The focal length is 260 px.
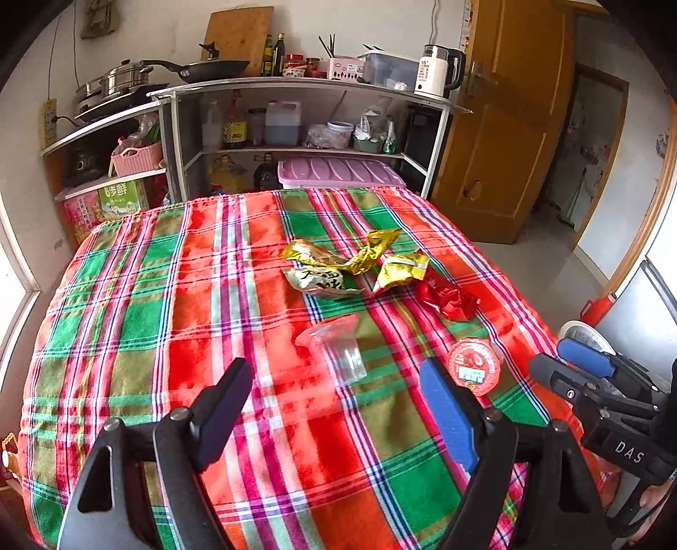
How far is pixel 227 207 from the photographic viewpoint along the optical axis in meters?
0.325

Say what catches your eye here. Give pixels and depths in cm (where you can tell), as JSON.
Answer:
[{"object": "clear plastic cup", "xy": [339, 351]}, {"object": "red-lidded cup", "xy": [473, 366], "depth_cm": 16.8}, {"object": "counter", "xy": [127, 339], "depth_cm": 17.0}]

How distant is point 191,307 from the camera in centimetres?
20.4

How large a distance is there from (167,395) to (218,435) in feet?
0.365

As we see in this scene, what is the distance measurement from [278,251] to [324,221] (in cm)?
9.0

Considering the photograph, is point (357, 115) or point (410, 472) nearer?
point (410, 472)

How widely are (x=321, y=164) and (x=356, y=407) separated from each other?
1099 mm

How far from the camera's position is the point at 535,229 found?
1.839m

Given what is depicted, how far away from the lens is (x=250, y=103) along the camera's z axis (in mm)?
910

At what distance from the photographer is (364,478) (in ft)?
0.425

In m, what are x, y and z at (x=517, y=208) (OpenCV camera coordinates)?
(1.114, -0.502, 1.250)

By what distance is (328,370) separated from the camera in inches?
7.11

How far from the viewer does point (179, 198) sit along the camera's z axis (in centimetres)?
83.1

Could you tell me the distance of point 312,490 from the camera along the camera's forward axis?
119mm

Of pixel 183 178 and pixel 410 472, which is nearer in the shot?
pixel 410 472

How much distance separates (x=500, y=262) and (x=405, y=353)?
56.42 inches

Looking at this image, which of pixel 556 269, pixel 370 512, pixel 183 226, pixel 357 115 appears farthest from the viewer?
pixel 556 269

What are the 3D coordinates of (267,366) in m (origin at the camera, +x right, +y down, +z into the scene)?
(-0.048, 0.054, 0.177)
